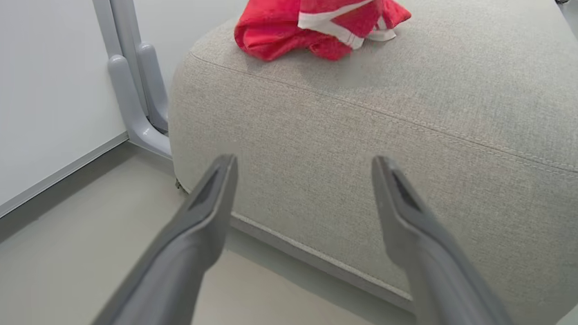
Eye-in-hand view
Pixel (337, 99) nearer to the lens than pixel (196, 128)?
yes
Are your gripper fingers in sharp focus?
No, the fingers look blurry, especially towards the bottom of the view.
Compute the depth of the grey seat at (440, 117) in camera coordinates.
0.324m
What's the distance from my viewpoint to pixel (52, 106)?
0.547m
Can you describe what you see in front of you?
A large grey fabric-covered seat fills much of the view, with a crumpled red and white cloth lying on top of it. To the left are a white panel and grey upright supports, above a plain pale grey floor. Two grey gripper fingers reach in from the bottom.
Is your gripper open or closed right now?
It is open, with a wide gap between the two fingers.
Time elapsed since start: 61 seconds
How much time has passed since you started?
61 seconds
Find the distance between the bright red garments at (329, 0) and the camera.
0.292m
